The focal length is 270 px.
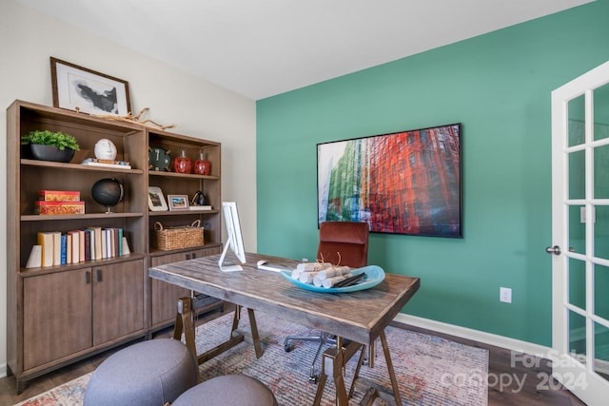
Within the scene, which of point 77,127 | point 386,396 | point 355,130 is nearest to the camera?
point 386,396

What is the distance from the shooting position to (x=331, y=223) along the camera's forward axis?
2.42 m

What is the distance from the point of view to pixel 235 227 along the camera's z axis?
1.69 meters

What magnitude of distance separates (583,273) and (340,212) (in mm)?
1902

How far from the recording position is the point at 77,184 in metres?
2.24

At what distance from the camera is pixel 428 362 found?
2000 millimetres

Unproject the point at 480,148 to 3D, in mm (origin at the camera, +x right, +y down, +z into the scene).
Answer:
(1475, -456, 2295)

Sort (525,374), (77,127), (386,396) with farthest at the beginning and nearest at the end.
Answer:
(77,127), (525,374), (386,396)

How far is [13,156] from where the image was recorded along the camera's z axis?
68.6 inches

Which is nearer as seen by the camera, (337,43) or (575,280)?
(575,280)

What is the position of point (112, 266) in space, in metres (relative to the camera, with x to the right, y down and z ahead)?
(-1.50, 0.50, 2.13)

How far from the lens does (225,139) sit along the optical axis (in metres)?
3.44

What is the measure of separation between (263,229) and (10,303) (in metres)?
2.41

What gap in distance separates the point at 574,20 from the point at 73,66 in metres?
3.80

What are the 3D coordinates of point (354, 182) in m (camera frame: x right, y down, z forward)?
(0.53, -0.22, 2.91)

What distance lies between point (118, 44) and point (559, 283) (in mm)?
3932

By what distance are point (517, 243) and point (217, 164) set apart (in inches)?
113

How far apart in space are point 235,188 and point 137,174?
131cm

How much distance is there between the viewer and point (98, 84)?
91.7 inches

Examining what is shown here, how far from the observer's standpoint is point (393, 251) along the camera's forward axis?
2711mm

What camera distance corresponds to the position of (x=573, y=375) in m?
1.68

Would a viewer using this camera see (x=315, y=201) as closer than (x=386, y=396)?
No
